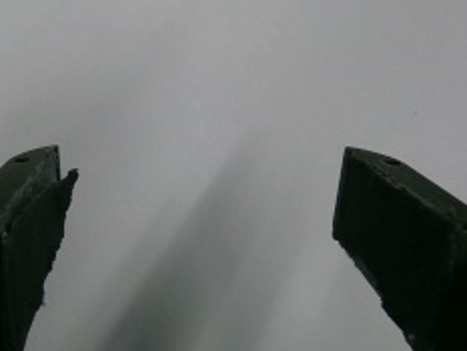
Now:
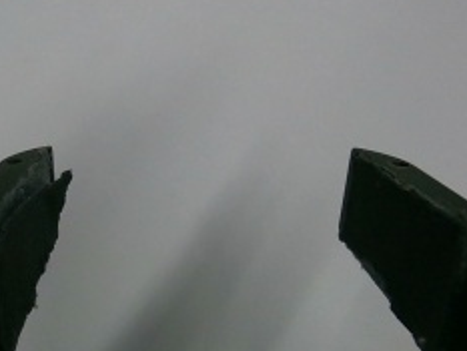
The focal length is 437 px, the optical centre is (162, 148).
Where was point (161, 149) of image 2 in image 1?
[88, 120]
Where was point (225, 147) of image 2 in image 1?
[159, 116]
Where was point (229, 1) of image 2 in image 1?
out of view
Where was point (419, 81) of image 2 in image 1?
[362, 44]
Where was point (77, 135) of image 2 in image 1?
out of view
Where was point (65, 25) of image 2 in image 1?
out of view
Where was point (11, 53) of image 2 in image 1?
out of view
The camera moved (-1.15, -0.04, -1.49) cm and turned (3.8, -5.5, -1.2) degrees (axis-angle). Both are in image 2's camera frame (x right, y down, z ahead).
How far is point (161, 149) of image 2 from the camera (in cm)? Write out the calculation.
In image 1: (88, 120)
Lens distortion: small
Corrected for the turn = (88, 120) rotated by (-3.8, 5.5, 1.2) degrees = (131, 148)
Disparity in x = 131 - 161 = -30 px
Pixels from centre = 131 - 162 = -31 px
Depth = (focal length · move right - pixels from centre · move ahead) / disparity = (437 · (-1.15) - (-31) · (-1.49)) / (-30) = (-502.55 - 46.19) / (-30) = -548.74 / (-30) = 18.3 cm
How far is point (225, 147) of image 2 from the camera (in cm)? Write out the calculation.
In image 1: (159, 116)
Lens distortion: small
Corrected for the turn = (159, 116) rotated by (-3.8, 5.5, 1.2) degrees = (201, 145)
Disparity in x = 201 - 225 = -24 px
Pixels from centre = 201 - 162 = 39 px
Depth = (focal length · move right - pixels from centre · move ahead) / disparity = (437 · (-1.15) - 39 · (-1.49)) / (-24) = (-502.55 - (-58.11)) / (-24) = -444.44 / (-24) = 18.5 cm
